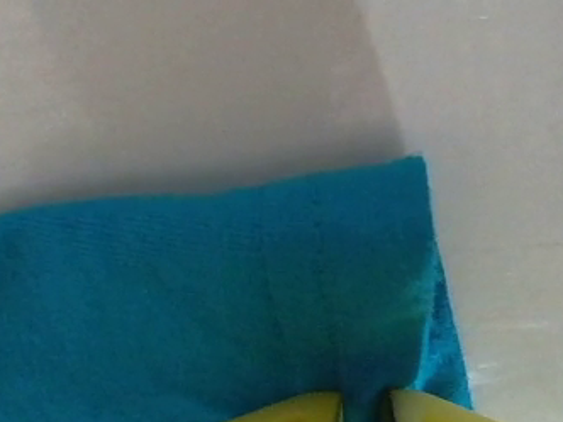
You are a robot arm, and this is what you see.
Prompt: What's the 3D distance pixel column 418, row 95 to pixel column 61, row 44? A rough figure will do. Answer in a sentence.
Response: A straight line from pixel column 418, row 95 to pixel column 61, row 44 would be 4cm long.

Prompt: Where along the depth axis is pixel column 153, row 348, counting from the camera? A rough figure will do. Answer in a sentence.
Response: The camera is separated from pixel column 153, row 348 by 9cm.

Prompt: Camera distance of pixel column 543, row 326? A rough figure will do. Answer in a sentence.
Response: The distance from the camera to pixel column 543, row 326 is 9cm.

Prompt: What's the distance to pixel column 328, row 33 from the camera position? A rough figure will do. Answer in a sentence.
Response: Pixel column 328, row 33 appears at a camera distance of 8cm.

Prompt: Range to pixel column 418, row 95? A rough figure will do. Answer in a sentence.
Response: Pixel column 418, row 95 is at a depth of 8cm.

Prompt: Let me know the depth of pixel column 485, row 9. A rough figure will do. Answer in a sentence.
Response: The distance from the camera to pixel column 485, row 9 is 8cm.

